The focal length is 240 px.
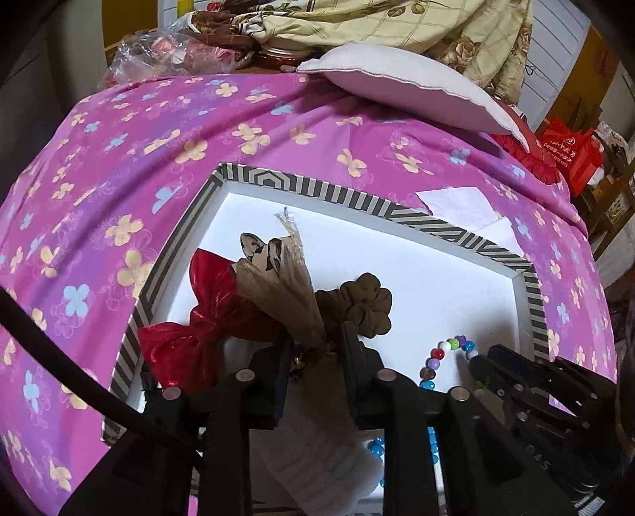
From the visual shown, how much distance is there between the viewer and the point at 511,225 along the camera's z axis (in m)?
0.27

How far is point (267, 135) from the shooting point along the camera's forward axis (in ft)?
0.77

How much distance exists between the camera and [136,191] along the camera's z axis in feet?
0.63

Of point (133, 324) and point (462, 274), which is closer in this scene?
point (133, 324)

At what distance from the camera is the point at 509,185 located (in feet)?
1.07

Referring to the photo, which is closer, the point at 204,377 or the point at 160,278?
the point at 204,377

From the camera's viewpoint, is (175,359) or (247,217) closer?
(175,359)

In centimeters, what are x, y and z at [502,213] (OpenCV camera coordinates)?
(27.5, -7.9, 28.2)

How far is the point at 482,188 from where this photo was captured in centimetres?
29.8

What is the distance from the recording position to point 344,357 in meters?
0.09

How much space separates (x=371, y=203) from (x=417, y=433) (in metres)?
0.17

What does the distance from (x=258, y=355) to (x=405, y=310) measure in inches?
5.06

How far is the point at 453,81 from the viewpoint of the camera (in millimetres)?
252

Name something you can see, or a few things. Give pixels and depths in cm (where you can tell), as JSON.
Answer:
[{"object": "beige leopard-print bow", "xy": [277, 278], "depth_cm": 11.4}, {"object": "shiny red bow", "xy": [190, 337], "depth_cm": 12.1}, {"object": "brown scrunchie", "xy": [365, 305], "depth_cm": 15.6}, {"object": "red bag", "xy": [572, 155]}, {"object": "clear plastic bag", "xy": [158, 52]}]

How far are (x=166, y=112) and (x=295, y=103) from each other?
0.692ft

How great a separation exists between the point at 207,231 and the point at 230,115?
0.18 meters

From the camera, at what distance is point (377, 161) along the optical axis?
27.1 cm

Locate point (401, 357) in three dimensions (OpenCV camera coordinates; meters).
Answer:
(0.060, 0.066, 0.162)
